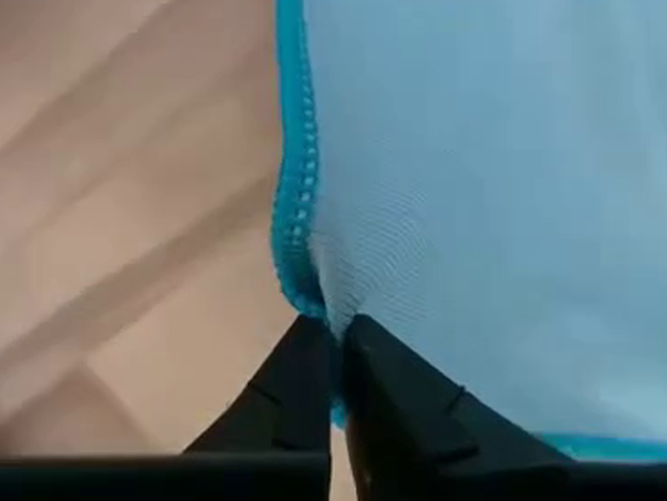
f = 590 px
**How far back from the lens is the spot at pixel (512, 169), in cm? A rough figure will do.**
19 centimeters.

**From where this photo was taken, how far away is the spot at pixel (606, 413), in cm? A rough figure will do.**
21 centimeters.

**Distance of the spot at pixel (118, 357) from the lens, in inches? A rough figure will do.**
8 inches.

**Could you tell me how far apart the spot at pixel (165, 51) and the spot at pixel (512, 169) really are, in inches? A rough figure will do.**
5 inches.

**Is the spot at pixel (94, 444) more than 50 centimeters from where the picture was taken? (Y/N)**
N.

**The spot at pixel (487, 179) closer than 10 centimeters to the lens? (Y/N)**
N.

